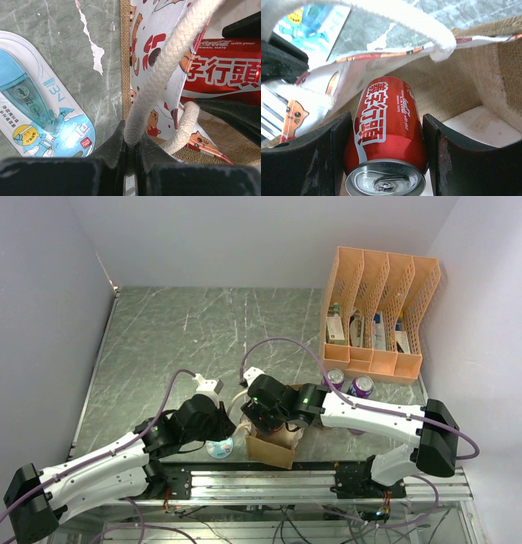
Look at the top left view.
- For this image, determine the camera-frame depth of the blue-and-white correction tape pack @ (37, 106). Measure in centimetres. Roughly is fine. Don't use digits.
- eighteen centimetres
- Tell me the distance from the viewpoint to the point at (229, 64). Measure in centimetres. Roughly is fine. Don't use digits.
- fourteen centimetres
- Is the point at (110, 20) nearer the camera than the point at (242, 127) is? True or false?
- false
